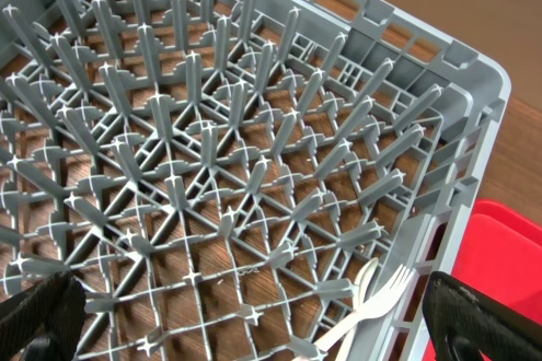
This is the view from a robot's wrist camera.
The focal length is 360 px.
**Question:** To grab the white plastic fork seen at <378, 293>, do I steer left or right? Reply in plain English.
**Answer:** Right, I think.

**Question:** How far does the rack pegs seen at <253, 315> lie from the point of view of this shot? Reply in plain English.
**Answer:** About 30.4 cm.

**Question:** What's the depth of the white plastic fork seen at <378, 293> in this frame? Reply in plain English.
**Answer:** The camera is 30.4 cm from the white plastic fork seen at <378, 293>.

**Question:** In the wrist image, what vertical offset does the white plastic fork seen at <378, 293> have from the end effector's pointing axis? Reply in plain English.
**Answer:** Move 16.1 cm down.

